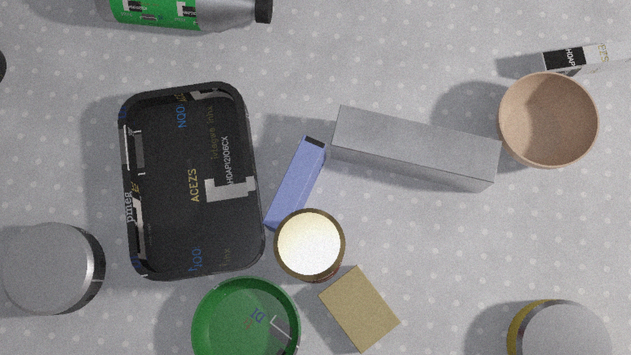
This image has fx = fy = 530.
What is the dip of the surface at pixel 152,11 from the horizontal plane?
57 degrees.
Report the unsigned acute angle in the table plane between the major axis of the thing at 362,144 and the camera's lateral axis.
14 degrees.
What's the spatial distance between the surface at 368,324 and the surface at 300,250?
14.1 centimetres.
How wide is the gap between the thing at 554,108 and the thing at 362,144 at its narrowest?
0.5 centimetres.
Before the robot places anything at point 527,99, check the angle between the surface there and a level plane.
54 degrees.
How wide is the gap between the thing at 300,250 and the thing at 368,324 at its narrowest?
0.5 centimetres.
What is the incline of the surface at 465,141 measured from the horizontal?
0 degrees.
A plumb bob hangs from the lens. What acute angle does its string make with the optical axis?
12 degrees.
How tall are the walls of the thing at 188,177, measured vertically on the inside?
2.1 centimetres.
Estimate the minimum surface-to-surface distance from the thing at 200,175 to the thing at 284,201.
0.5 centimetres.
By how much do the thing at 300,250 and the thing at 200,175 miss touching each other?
2.3 centimetres.
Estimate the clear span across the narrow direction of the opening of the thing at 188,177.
10.7 centimetres.
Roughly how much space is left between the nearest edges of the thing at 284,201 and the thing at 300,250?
0.3 centimetres.
